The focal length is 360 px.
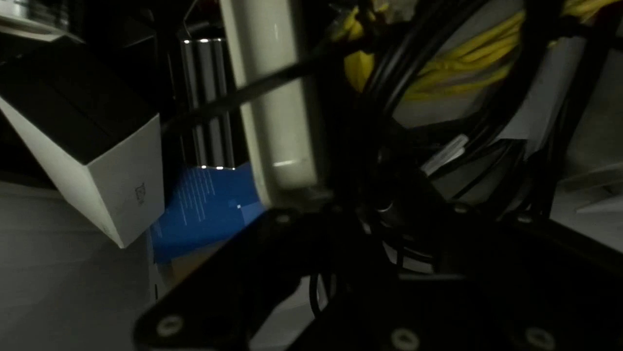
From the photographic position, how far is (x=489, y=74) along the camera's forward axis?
0.569 feet

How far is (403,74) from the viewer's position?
5.43 inches

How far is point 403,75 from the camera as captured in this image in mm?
138
